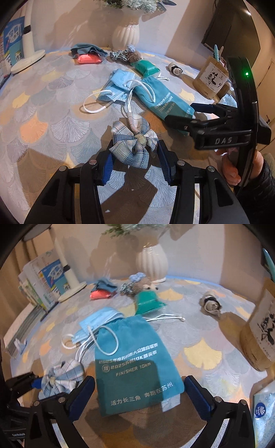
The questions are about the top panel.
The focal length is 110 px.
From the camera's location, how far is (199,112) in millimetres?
199

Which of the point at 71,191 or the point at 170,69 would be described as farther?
the point at 170,69

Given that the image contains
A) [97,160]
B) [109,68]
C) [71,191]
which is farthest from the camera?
[109,68]

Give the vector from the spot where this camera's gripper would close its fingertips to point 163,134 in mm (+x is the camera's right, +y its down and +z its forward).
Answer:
(41, -6, 21)

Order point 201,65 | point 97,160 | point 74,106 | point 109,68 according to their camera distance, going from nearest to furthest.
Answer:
point 97,160 → point 74,106 → point 109,68 → point 201,65

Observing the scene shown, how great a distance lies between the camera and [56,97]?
0.136m

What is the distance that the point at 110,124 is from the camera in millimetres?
139

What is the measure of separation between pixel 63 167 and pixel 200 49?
0.716 metres

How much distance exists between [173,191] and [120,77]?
0.619 feet

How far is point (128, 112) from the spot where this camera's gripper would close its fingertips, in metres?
0.050

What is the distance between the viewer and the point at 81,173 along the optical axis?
0.200ft

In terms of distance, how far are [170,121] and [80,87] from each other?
0.160 metres

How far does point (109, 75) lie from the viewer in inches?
8.09

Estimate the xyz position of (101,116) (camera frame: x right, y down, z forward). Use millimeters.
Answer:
(-49, 2, 142)

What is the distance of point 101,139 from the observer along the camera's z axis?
12.2 cm

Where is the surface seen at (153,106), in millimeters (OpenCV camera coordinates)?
(27, -14, 171)

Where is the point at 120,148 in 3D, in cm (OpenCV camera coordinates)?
(-1.5, 3.1, 9.4)

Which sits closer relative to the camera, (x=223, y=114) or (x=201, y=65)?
(x=223, y=114)

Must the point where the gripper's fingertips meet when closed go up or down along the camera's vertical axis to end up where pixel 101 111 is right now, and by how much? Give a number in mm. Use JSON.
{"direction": "up", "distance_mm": 40}

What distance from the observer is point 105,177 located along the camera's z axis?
6.9cm

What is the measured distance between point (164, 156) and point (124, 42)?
12.83 inches

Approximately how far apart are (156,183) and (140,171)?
25 millimetres

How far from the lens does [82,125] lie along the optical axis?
125 millimetres

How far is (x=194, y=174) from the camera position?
0.064 metres

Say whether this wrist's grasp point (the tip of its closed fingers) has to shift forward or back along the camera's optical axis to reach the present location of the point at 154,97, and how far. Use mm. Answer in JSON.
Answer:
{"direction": "forward", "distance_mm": 51}

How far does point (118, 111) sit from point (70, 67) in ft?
0.561
